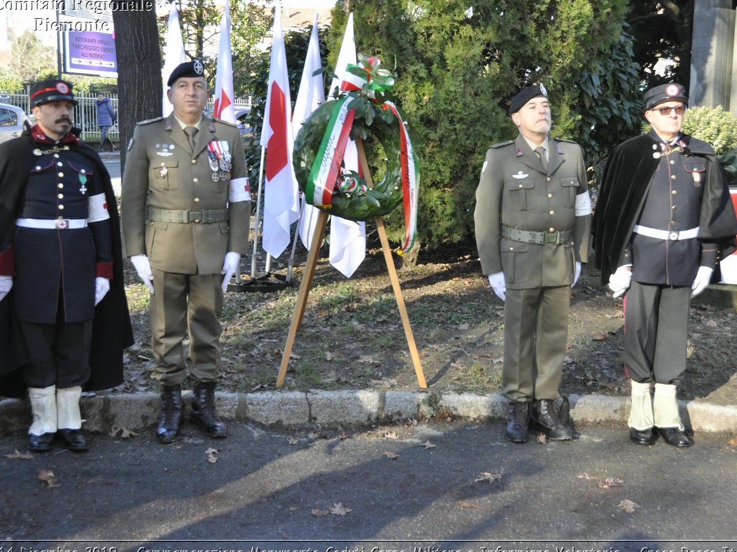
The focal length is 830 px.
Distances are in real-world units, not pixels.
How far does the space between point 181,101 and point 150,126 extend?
242 millimetres

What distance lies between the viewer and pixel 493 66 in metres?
8.02

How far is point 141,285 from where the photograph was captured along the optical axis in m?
8.32

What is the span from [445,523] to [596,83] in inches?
250

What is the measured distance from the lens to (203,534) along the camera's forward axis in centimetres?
384

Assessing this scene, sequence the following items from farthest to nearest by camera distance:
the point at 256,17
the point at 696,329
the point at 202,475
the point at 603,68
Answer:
the point at 256,17, the point at 603,68, the point at 696,329, the point at 202,475

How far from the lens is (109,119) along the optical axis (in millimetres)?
28228

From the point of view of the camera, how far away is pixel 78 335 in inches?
192

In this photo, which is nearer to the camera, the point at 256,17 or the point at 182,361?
the point at 182,361

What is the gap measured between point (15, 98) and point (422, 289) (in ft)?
80.7

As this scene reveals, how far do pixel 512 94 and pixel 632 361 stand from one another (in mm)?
3788

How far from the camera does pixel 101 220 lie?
4.95m

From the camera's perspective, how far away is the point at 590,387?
19.4 feet

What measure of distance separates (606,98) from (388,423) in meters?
5.43

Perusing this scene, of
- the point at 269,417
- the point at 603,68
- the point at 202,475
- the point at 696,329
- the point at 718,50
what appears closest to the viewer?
the point at 202,475

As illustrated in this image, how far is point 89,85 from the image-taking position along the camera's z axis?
119 ft

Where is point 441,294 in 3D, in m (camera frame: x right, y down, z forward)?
(0.74, 0.19, 8.32)

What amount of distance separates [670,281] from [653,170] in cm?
70

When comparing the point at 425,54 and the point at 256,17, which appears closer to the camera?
the point at 425,54

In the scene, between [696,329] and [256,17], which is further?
[256,17]

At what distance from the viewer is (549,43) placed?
25.7ft

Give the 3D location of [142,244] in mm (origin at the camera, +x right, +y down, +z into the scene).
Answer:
(-1372, -191, 5008)

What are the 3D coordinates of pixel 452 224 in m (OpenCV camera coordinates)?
(0.84, -0.51, 8.24)
